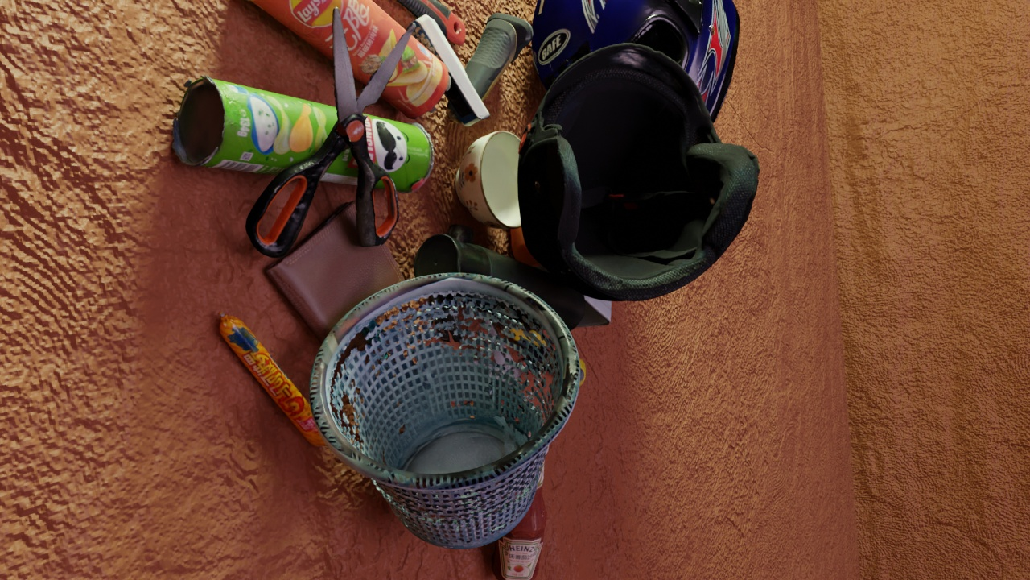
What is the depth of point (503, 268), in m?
0.787
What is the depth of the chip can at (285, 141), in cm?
65.4
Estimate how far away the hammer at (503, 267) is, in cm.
92.8
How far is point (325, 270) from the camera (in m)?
0.682
